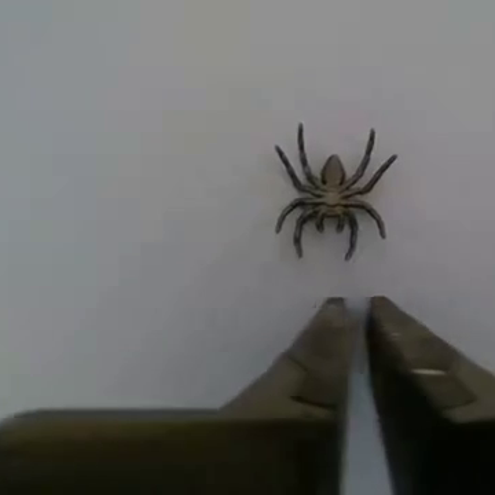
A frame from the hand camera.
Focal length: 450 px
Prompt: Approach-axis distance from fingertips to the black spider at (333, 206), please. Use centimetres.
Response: 1.2 centimetres

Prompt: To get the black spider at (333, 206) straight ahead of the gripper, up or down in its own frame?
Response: up

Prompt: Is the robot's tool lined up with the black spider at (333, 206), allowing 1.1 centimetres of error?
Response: no

